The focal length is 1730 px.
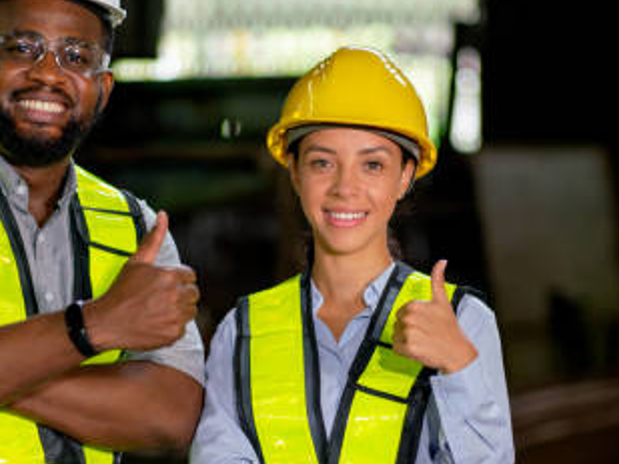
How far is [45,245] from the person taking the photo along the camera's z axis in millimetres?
2513

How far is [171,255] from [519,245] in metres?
7.15

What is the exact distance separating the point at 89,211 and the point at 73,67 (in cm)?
22

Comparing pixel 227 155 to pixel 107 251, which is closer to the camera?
pixel 107 251

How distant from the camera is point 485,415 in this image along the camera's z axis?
2.33m

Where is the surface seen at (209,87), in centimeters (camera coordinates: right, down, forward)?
(-47, -68, 820)

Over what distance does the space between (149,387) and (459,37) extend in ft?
21.9

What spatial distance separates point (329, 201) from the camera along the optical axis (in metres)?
2.54

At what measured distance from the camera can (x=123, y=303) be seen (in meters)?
2.29

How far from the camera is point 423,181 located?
287cm

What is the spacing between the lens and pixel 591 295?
9.82 meters

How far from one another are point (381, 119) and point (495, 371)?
1.37 feet

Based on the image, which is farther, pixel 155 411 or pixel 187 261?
pixel 187 261

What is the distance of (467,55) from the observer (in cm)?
977

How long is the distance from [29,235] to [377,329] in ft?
1.71

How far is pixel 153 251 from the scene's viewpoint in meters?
2.36

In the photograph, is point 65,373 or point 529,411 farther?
point 529,411

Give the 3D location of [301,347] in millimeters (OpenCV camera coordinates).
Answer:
(-12, 168, 2523)

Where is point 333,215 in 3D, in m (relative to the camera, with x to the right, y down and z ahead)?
(0.04, -0.02, 2.54)

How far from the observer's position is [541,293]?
964 cm

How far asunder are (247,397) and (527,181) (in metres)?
7.39
